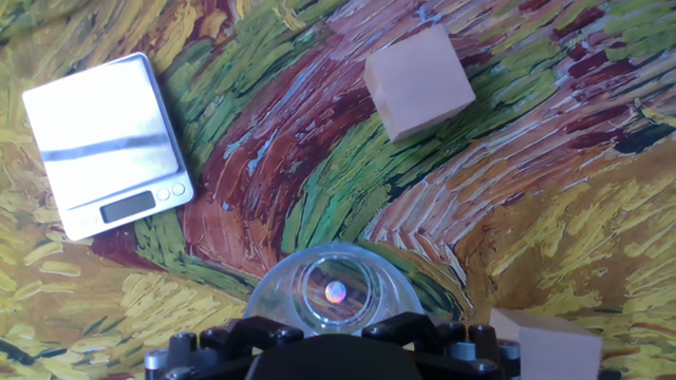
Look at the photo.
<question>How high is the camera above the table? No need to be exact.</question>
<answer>0.39 m</answer>
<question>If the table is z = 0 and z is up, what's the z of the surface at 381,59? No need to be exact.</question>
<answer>0.06 m</answer>
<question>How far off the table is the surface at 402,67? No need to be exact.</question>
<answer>0.06 m</answer>
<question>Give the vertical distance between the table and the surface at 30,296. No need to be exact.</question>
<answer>0.00 m</answer>
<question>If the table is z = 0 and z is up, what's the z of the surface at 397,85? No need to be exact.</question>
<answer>0.06 m</answer>
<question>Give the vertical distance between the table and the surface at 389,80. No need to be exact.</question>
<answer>0.06 m</answer>
